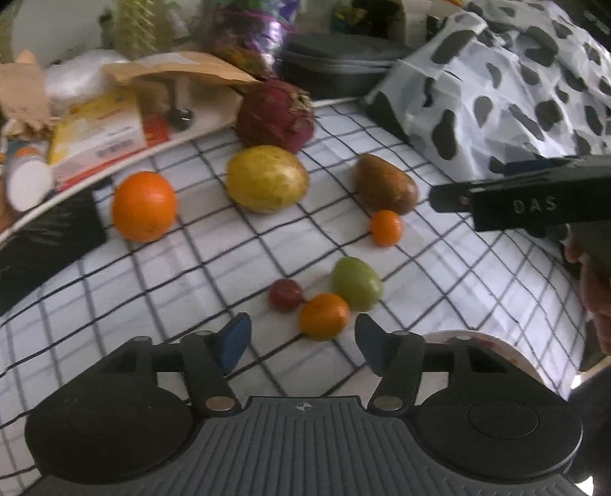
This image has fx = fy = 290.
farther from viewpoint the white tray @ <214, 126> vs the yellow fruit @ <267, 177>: the white tray
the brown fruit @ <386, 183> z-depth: 21.4 centimeters
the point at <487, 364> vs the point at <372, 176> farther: the point at <372, 176>
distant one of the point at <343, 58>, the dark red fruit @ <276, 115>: the point at <343, 58>
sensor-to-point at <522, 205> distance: 9.3 centimeters
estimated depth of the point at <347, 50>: 28.3 centimeters
